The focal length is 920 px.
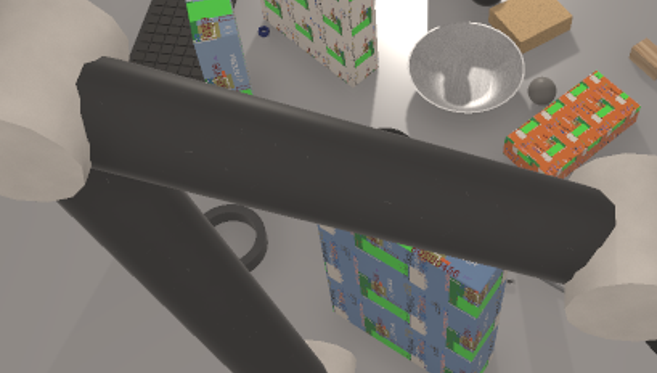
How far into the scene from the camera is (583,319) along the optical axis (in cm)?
61.9

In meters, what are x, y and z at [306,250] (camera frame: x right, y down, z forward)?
(-0.029, 0.085, 1.255)

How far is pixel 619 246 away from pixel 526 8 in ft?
2.938

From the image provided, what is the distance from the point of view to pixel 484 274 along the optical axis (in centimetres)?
88.8

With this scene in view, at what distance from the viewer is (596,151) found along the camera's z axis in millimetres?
1294

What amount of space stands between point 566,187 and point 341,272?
0.503 metres

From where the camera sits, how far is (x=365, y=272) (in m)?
1.028

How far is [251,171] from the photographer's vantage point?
0.575 metres

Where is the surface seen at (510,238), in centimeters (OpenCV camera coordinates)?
(11.7, 3.4, 58.9)

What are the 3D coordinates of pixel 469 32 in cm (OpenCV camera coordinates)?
(21.7, -23.7, 139.8)

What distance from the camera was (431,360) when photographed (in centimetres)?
111.0

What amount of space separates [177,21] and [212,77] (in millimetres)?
380

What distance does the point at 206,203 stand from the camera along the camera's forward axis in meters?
1.307

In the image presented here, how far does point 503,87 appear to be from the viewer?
4.456 feet

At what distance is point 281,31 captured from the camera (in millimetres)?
1459
